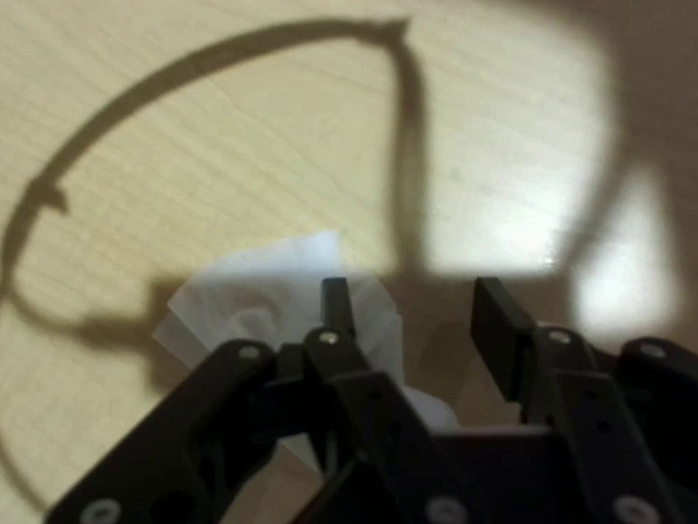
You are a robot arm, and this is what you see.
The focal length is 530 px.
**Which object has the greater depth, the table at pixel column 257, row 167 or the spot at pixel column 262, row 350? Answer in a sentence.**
The table at pixel column 257, row 167 is further.

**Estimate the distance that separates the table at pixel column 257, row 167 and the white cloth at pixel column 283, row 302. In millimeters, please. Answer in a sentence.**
It comes to 51 mm.

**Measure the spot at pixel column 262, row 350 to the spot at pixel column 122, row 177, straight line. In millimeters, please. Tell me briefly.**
Approximately 121 mm.

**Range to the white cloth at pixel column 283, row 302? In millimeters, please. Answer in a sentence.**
The white cloth at pixel column 283, row 302 sits about 189 mm away.

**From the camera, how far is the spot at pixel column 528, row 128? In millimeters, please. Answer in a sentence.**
It's about 185 mm away.

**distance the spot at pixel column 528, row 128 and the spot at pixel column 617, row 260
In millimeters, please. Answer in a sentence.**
It's about 53 mm.

